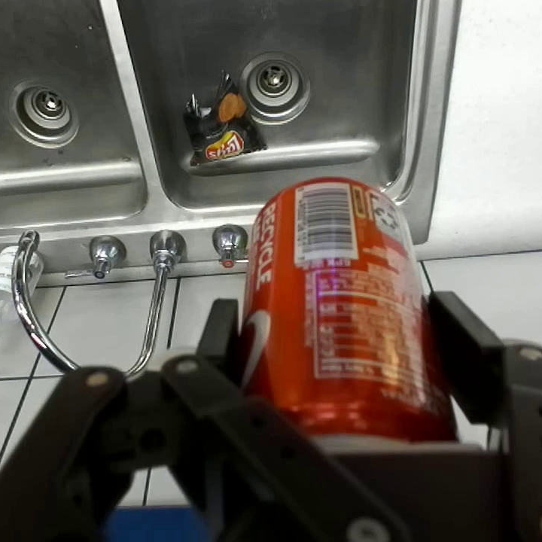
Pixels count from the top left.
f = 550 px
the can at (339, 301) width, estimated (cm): 4.9
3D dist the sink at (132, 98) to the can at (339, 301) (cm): 67.3
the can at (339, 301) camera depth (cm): 13.7
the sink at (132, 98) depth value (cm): 74.7
